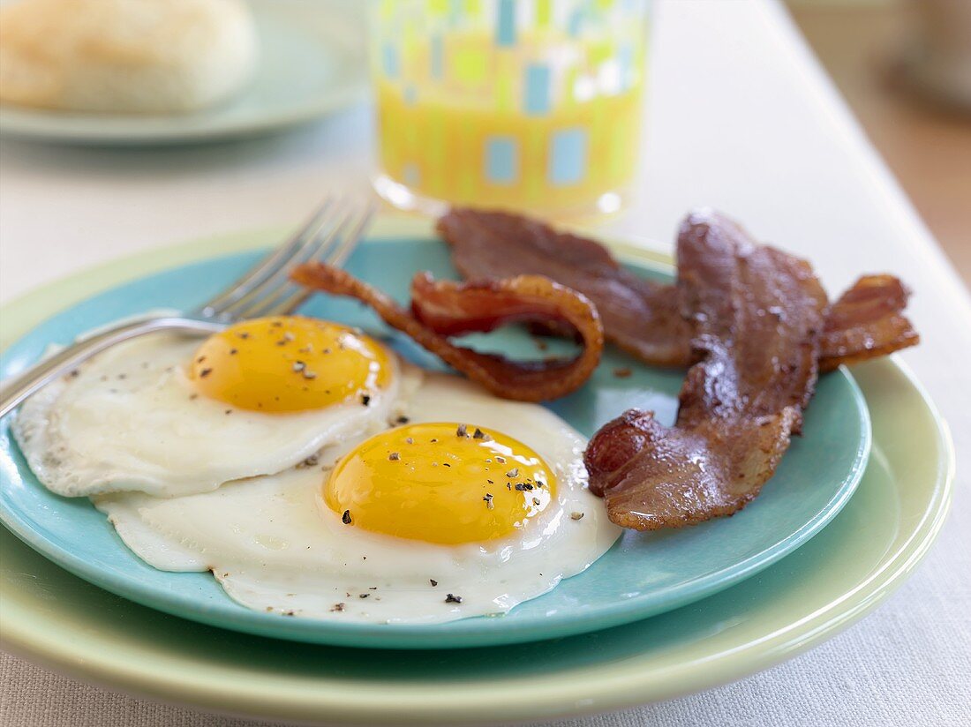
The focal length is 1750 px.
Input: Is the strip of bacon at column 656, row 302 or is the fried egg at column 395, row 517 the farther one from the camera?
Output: strip of bacon
